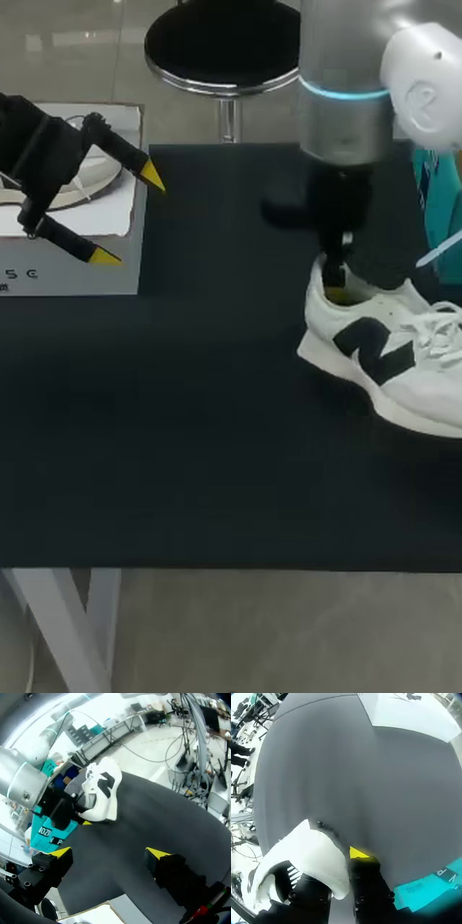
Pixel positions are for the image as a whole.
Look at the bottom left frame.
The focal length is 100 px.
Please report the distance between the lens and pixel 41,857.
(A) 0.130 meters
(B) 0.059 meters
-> B
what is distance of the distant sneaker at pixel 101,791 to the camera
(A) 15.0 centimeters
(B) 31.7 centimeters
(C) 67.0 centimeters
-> B
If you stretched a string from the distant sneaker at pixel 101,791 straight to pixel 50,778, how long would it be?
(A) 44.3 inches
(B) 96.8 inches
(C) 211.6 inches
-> B
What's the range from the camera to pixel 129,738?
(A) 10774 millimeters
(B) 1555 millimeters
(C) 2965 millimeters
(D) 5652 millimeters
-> C
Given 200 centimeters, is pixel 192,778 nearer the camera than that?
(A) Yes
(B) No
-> A
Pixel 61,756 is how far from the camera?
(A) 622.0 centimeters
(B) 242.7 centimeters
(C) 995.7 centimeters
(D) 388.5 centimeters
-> B
